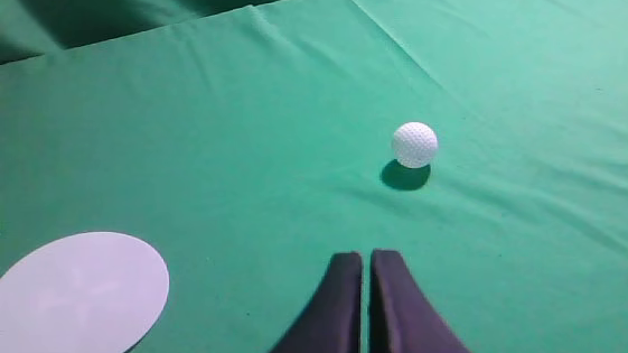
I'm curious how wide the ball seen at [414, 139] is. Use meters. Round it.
about 0.04 meters
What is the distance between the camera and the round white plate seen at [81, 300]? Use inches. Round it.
about 15 inches
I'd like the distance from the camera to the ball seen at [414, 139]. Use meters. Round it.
about 0.46 meters
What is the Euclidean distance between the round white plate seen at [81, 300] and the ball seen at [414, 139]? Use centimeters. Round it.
about 28 centimeters
